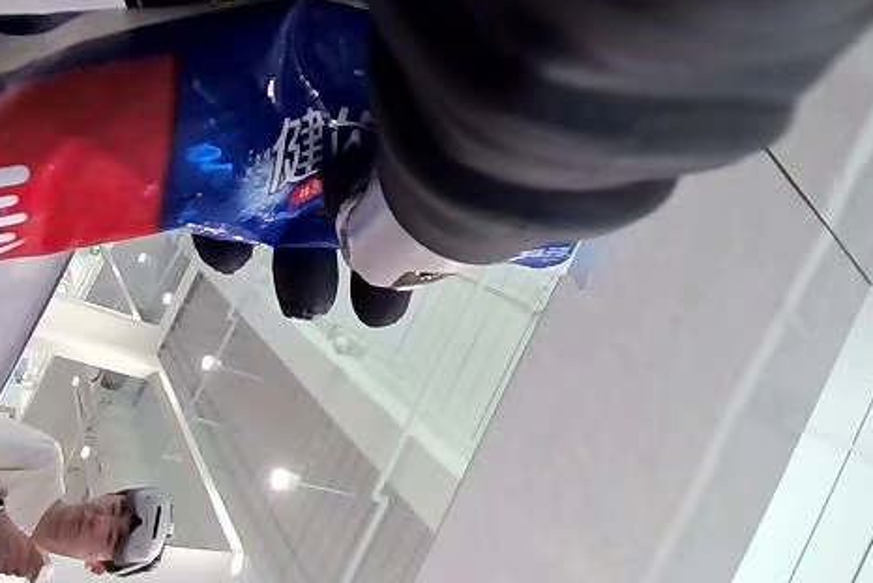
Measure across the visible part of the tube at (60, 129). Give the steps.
Real size ≈ 3.8 cm
Edges: (53, 15), (69, 251)
Apparent size = √((69 - 53)² + (251 - 15)²) = 237 px
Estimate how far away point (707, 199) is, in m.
0.895
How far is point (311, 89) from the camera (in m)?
0.101
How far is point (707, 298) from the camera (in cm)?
93.4
